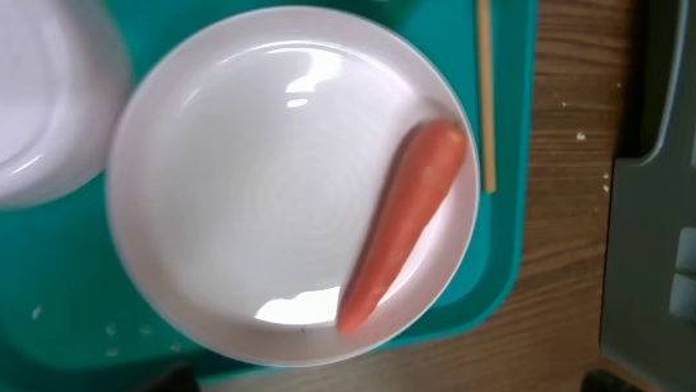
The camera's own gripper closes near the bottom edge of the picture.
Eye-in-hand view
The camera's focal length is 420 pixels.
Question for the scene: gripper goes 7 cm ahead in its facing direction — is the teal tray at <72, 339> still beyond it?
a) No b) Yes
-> b
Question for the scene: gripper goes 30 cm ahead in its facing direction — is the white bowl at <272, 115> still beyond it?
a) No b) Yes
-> a
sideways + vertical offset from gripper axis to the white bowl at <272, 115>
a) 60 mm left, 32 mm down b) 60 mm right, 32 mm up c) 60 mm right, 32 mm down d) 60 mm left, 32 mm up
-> d
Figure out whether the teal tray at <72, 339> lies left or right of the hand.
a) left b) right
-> a
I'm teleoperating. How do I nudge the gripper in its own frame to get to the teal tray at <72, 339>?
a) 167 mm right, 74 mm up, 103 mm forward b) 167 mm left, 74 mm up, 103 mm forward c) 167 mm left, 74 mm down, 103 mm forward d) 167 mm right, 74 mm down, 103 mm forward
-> c
